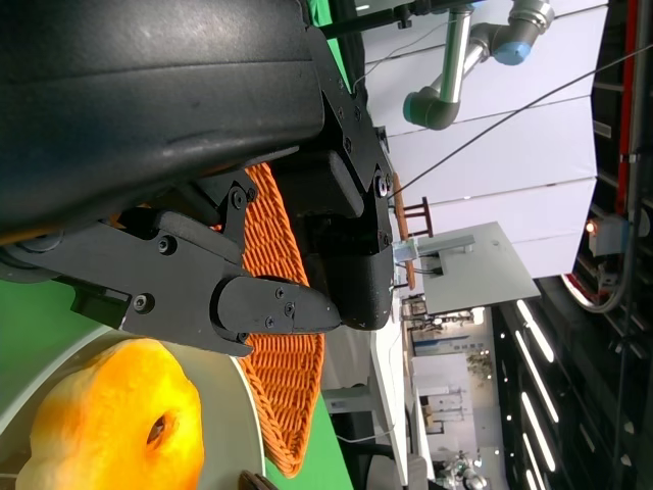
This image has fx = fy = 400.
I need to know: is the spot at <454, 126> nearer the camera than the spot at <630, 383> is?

yes

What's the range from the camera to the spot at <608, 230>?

3.9 m

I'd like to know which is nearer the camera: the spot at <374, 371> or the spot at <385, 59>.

the spot at <374, 371>

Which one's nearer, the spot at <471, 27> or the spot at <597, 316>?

the spot at <471, 27>

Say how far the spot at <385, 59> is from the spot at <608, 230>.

3.4 m

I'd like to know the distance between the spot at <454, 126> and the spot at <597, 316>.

4.3 m

